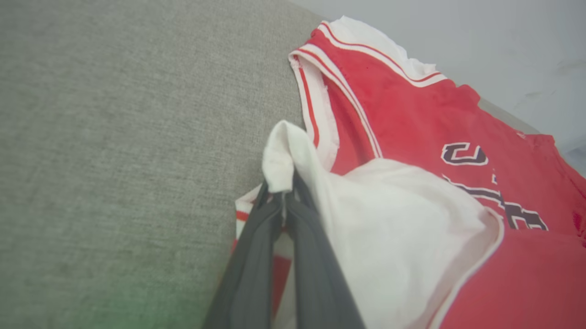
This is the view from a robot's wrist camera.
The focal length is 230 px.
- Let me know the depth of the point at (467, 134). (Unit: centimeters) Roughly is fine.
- Estimated at 21 cm.
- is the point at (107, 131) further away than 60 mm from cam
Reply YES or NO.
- YES
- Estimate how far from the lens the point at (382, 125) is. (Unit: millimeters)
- 179 mm, roughly.
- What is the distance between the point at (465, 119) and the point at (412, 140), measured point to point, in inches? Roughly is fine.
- I'd say 4 in.
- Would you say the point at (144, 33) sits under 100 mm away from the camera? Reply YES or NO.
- NO
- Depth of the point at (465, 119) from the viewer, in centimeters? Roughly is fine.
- The point at (465, 119) sits about 22 cm away.
